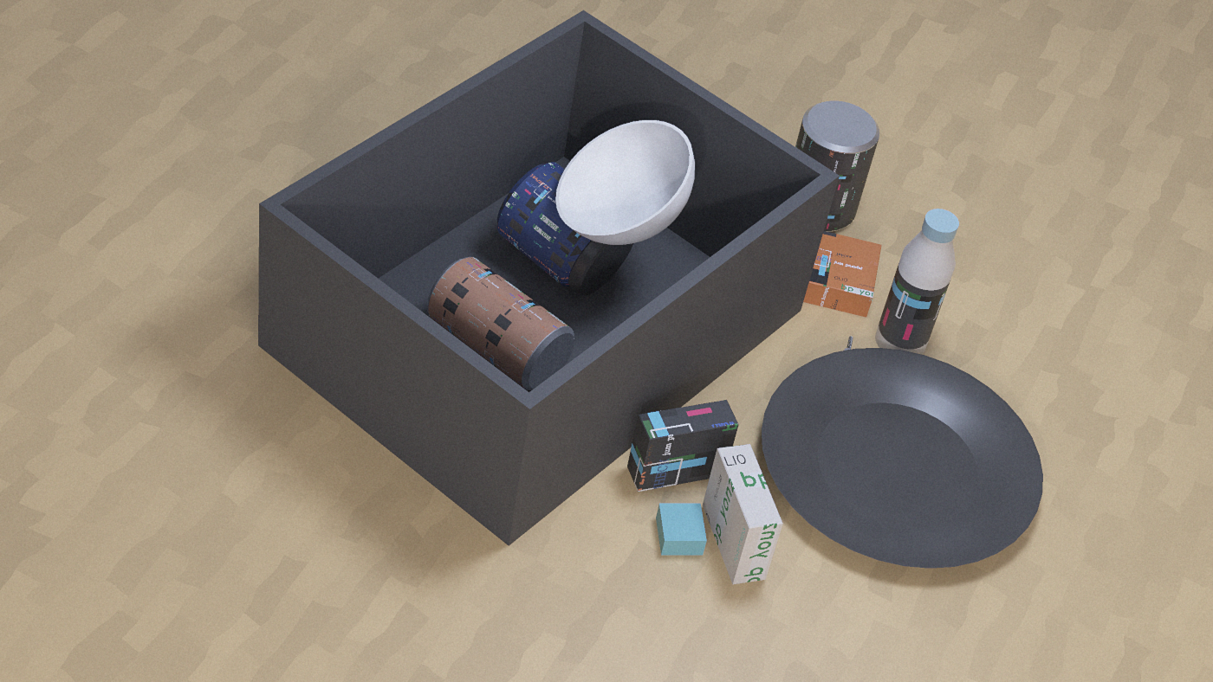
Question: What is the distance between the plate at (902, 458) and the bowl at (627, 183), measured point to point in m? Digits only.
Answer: 0.35

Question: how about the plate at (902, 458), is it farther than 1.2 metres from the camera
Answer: Yes.

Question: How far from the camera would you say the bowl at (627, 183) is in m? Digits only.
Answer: 1.81

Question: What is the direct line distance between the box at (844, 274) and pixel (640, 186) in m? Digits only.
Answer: 0.22

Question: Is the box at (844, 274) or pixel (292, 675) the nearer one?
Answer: pixel (292, 675)

